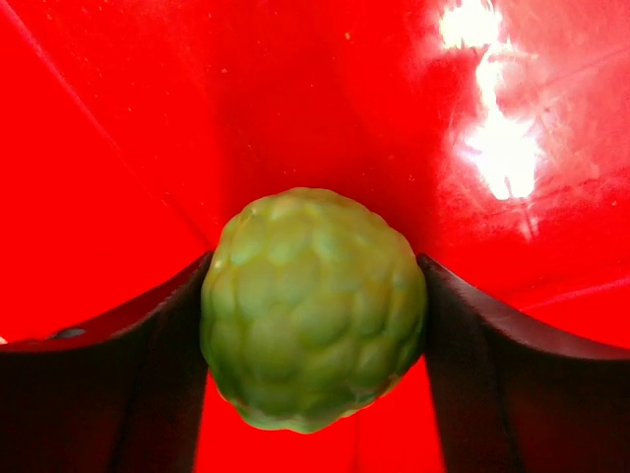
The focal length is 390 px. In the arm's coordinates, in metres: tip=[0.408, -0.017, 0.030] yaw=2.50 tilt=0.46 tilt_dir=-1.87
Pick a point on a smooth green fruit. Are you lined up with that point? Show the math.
Smooth green fruit: pixel (313, 295)
Where the gripper would land: (316, 283)
Offset right in the image ~ 0.007 m
Offset up in the image ~ 0.027 m (measured in the arm's xy plane; from this camera angle, the point appears below the landing spot)
Image right, in the arm's axes = (cos(yaw), sin(yaw)) = (cos(2.50), sin(2.50)) = (-0.801, 0.598)
Image up, in the arm's axes = (-sin(yaw), cos(yaw)) = (-0.598, -0.801)
Move = offset right * image right + offset up * image up = 0.007 * (-0.801, 0.598) + 0.027 * (-0.598, -0.801) = (-0.022, -0.017) m
New position = tip + move = (0.408, -0.017) + (-0.022, -0.017) = (0.386, -0.034) m
Distance to move = sqrt((-0.022)**2 + (-0.017)**2) = 0.028 m
Lined up (within 0.02 m)? 0.028 >= 0.02, so no
